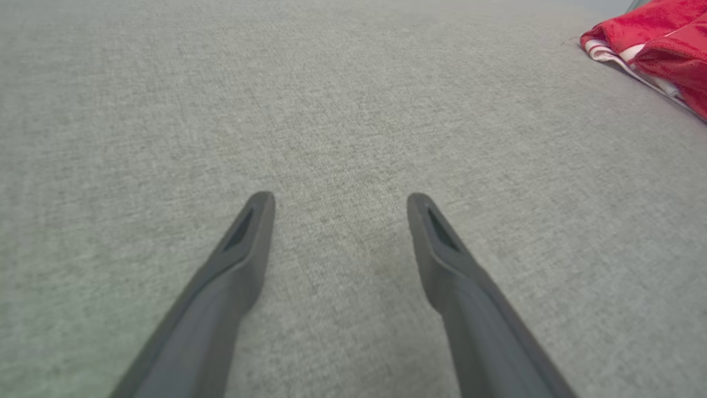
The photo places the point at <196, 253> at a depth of 9.6 centimetres.
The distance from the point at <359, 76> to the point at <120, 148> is 10.6 centimetres.
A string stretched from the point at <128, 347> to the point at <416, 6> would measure 26.5 centimetres.
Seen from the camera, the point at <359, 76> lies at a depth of 17.0 centimetres.
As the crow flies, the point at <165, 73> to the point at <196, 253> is 9.1 centimetres.
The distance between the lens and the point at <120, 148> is 11.4 centimetres.
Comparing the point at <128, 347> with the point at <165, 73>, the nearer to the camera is the point at <128, 347>.
